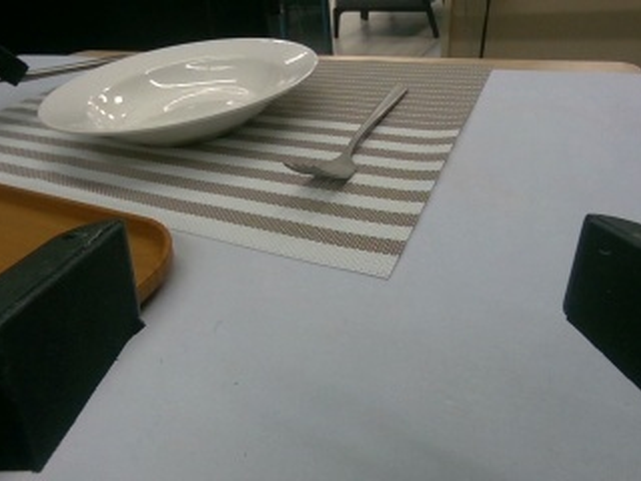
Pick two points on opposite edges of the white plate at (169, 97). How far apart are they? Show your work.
Physical size ≈ 19.3 cm
Opposite edges: (44, 121), (313, 68)
Size in pixels = √((313 − 44)² + (121 − 68)²) = 274 px
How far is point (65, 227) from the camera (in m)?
0.241
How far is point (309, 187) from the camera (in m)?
0.257
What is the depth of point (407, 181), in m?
0.250
